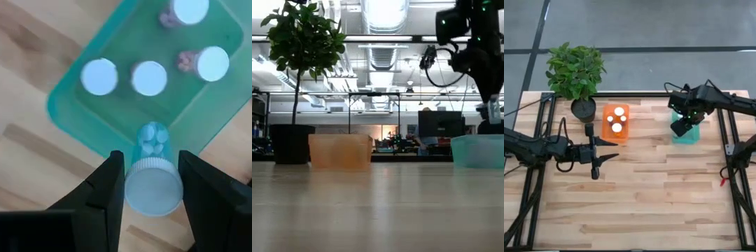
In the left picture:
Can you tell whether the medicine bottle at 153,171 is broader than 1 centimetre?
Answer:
Yes.
